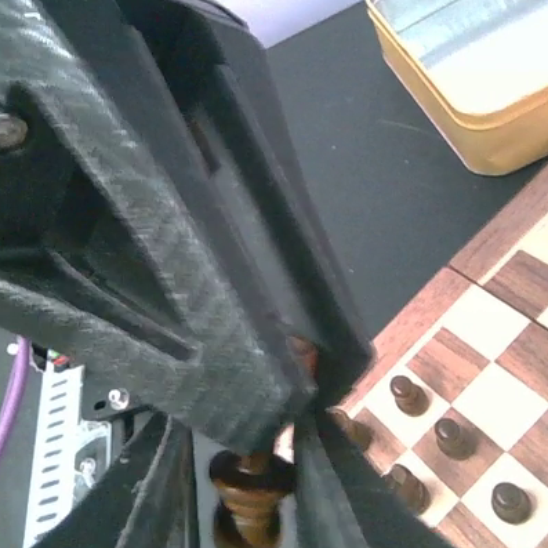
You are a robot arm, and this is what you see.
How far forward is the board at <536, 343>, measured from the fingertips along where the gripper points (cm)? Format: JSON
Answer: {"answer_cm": 14.4}
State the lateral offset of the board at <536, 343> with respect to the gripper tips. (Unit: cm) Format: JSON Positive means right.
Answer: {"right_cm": 14.5}
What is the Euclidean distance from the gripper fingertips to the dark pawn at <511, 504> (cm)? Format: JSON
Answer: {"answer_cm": 18.4}
